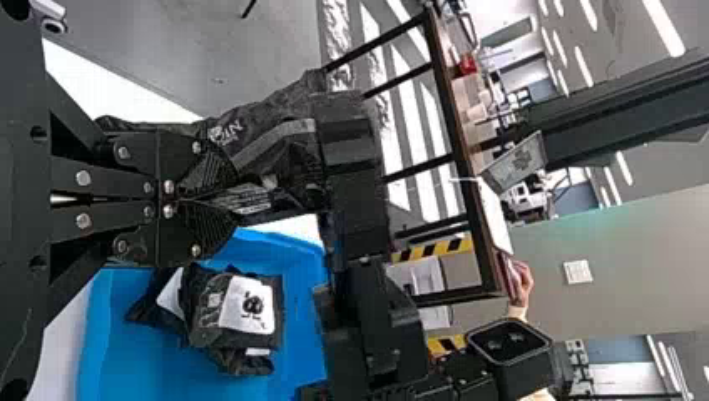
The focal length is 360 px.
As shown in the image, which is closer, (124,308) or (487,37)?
(124,308)

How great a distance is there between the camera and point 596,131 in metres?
1.517

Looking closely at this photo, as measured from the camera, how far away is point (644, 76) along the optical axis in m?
1.491

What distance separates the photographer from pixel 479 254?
116.2cm

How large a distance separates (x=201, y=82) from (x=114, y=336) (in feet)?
4.848

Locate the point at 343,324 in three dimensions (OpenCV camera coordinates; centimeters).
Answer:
(-0.6, 6.8, 19.4)

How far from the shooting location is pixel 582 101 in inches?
59.95

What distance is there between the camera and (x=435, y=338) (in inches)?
90.16

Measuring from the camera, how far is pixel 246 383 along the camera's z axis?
476 millimetres

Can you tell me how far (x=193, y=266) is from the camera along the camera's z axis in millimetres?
388

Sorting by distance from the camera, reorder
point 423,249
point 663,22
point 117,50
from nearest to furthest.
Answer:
1. point 117,50
2. point 423,249
3. point 663,22

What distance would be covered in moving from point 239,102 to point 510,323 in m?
1.755

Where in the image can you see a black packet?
(288, 171)

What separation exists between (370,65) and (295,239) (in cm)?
335.1

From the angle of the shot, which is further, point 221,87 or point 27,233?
point 221,87

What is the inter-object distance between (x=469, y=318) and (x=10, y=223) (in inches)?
93.58

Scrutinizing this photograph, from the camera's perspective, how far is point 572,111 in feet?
4.944

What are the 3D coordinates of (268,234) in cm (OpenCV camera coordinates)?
(-11.6, 4.8, 48.8)
